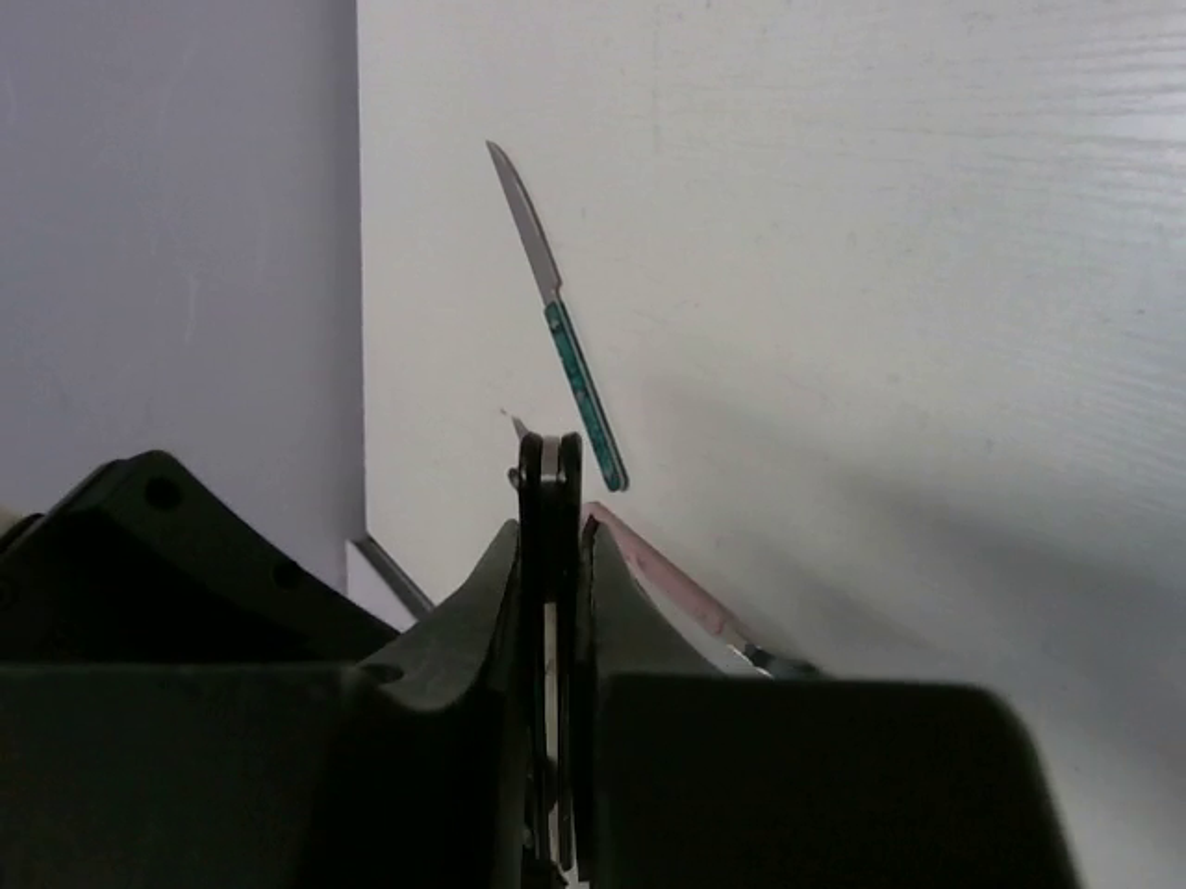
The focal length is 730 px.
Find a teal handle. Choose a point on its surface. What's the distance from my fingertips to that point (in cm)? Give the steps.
Where the fingertips would meet: pixel (562, 536), depth ≈ 14.9 cm
Teal handle: pixel (579, 375), depth ≈ 41.1 cm
Ahead = object depth − fingertip depth = 41.1 − 14.9 = 26.2 cm
Right of the fingertips ≈ -0.2 cm
Down from the fingertips ≈ -6.2 cm
Straight-line distance = √(ahead² + right² + down²) = √(26.2² + (-0.2)² + (-6.2)²) = 26.9 cm
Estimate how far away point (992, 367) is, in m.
0.240
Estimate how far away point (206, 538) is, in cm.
16.0
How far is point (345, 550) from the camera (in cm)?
79.5
